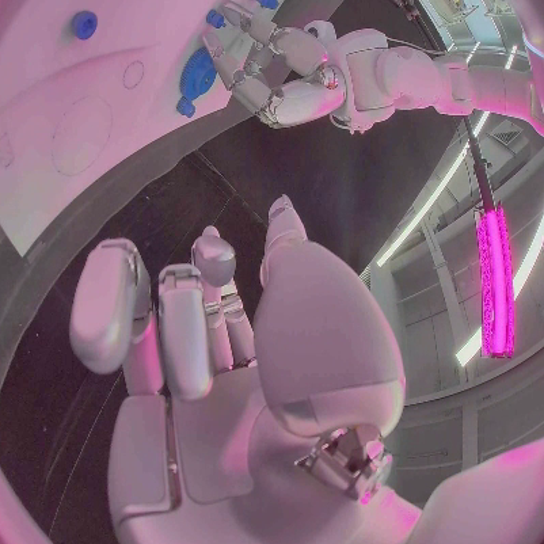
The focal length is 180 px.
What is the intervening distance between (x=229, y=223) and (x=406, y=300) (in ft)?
9.190

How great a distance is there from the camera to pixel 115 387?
0.482m

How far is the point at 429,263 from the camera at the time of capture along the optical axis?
2.194 metres

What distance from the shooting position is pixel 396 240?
2134 mm

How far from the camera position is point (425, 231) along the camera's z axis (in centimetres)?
215.0

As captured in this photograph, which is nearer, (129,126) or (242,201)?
(129,126)

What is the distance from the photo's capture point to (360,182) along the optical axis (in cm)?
101.5

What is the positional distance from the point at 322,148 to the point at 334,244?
0.555 metres

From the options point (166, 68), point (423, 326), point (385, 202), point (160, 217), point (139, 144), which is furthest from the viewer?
point (423, 326)

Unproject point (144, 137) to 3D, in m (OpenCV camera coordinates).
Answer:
(-0.160, -0.133, 0.171)

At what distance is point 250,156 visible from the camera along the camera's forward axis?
1.020 metres

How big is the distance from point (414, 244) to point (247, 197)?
2.686 metres

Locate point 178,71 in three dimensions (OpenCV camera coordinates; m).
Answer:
(-0.106, -0.182, 0.141)

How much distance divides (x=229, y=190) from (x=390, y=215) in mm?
1106

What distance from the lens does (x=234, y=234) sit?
1091 millimetres

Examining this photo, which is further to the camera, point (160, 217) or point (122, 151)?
point (160, 217)

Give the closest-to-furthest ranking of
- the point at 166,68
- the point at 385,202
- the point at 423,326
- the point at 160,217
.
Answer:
1. the point at 166,68
2. the point at 160,217
3. the point at 385,202
4. the point at 423,326

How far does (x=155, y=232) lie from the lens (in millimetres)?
751

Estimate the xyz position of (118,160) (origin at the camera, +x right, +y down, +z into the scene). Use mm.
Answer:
(-179, -101, 151)

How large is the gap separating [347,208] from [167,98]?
1155 mm

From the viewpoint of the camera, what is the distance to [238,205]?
1.167 meters

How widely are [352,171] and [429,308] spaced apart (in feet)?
7.774

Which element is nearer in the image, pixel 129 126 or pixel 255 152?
pixel 129 126
